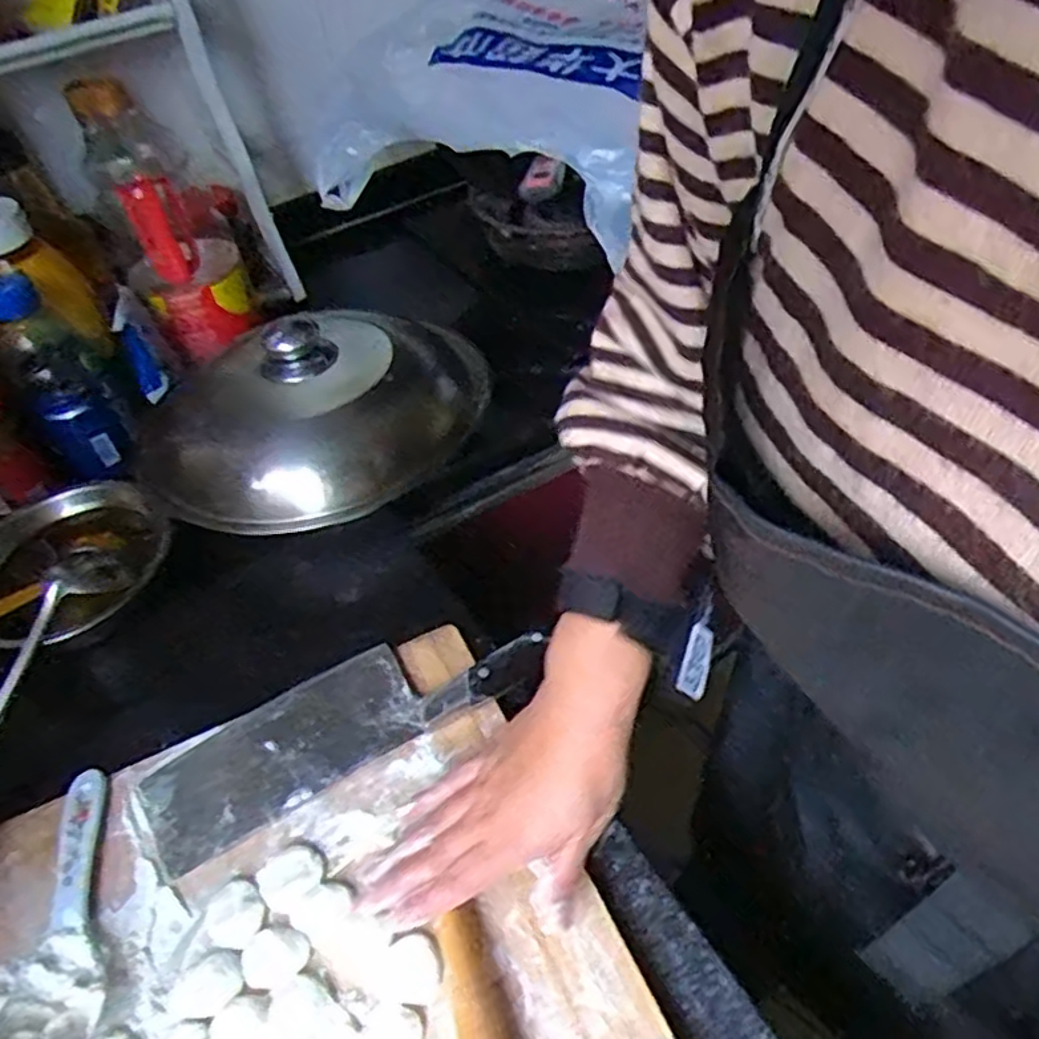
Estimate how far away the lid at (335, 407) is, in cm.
67.9
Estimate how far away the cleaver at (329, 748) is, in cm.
53.4
